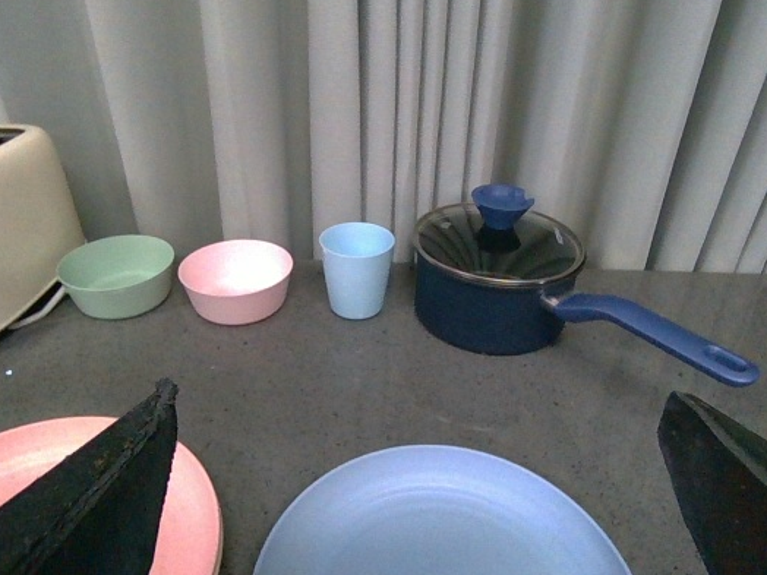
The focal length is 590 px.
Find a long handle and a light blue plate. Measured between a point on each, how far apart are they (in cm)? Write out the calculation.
Long handle: at (712, 359), depth ~ 41.6 cm
Light blue plate: at (413, 533), depth ~ 38.6 cm
Difference across the image ~ 24.4 cm
Depth difference = 41.6 - 38.6 = 3.0 cm
Straight-line distance = sqrt(difference across the image**2 + depth difference**2) = sqrt(24.4**2 + 3.0**2) = 24.6 cm
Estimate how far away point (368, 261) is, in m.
0.57
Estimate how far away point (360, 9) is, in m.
0.57
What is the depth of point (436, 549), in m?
0.38
